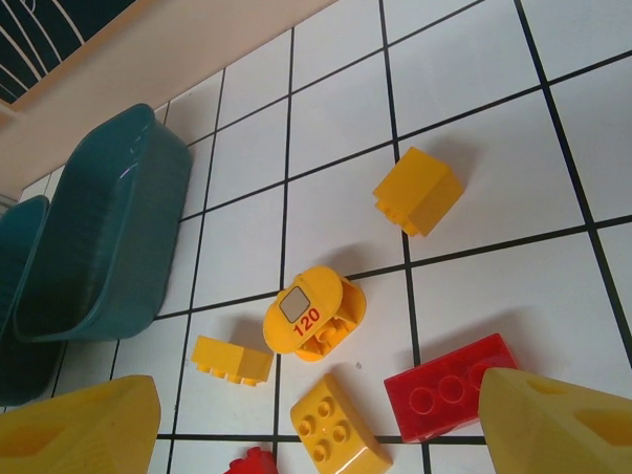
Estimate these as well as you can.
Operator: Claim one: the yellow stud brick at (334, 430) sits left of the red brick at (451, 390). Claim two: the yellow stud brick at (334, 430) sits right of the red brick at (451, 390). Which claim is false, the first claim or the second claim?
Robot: the second claim
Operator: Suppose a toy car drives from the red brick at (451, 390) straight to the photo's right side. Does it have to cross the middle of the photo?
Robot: no
